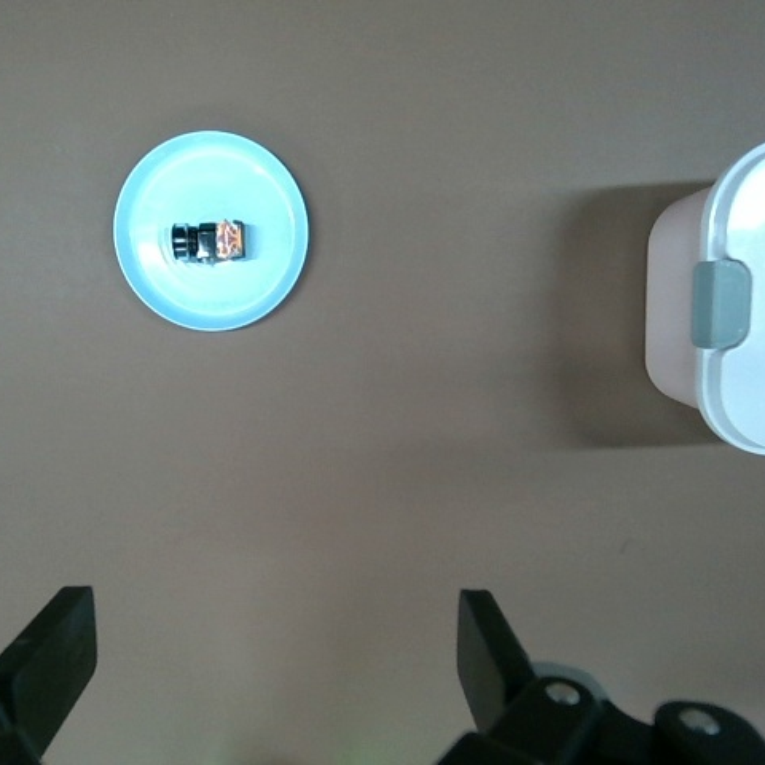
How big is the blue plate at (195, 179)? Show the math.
Physical size ≈ 18.6 cm
Edges: (211, 133), (211, 330)
Size in pixels = 330 - 133 = 197 px
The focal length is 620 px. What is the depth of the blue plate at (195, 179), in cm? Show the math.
Distance from the camera = focal length * physical size / size in pixels = 620 * 18.6 / 197 = 58.5 cm
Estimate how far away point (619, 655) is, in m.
0.66
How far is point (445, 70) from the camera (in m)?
0.58
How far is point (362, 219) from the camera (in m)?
0.60
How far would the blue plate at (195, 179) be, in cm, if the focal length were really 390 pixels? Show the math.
Distance from the camera = focal length * physical size / size in pixels = 390 * 18.6 / 197 = 36.8 cm
